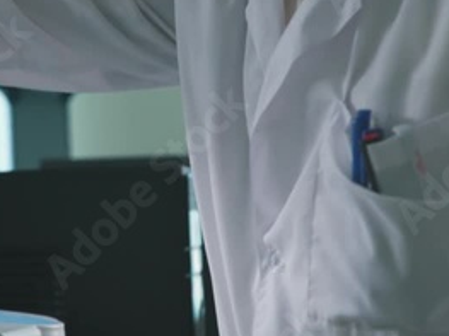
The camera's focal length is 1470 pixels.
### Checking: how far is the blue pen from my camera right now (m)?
0.994

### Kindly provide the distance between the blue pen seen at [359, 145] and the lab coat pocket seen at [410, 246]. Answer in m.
0.076

